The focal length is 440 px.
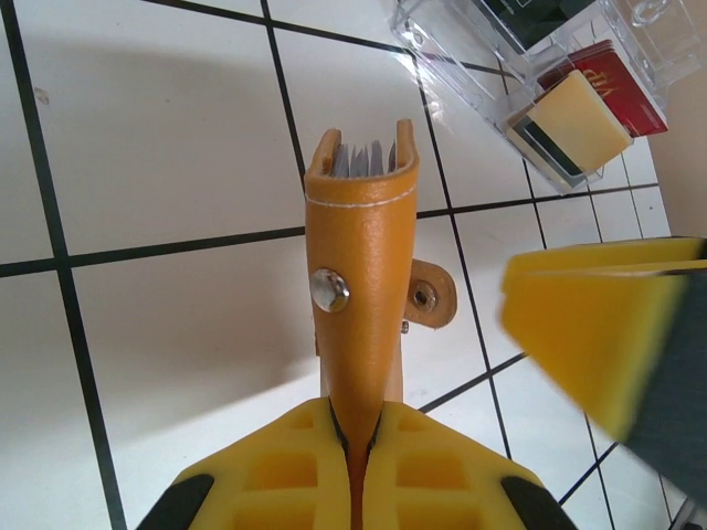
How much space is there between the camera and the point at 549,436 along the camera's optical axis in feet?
0.940

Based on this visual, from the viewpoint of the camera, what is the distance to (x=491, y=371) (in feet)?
0.858

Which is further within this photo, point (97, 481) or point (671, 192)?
point (671, 192)

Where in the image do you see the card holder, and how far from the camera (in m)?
(359, 254), 0.059 m

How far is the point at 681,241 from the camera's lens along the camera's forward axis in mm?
134

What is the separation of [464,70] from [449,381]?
0.672 feet

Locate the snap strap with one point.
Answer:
(428, 299)

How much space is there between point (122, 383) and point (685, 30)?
0.397 meters

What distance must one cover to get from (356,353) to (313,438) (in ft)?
0.064

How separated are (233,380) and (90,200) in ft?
0.266

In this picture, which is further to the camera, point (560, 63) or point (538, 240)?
point (538, 240)

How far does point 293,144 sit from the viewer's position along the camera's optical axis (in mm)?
201

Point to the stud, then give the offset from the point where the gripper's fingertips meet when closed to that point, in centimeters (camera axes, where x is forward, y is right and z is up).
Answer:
(329,289), offset (-3.3, -0.4, 3.1)

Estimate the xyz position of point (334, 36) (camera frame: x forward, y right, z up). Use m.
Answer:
(0.228, -0.009, 0.121)

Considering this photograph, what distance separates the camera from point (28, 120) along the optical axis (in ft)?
0.457

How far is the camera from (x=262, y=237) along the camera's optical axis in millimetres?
184

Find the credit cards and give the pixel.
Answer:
(365, 162)

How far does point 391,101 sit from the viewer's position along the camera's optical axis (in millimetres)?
247

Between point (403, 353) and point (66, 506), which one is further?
point (403, 353)

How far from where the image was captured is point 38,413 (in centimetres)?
12.9

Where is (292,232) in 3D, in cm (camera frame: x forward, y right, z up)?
(19.3, -2.6, 1.5)
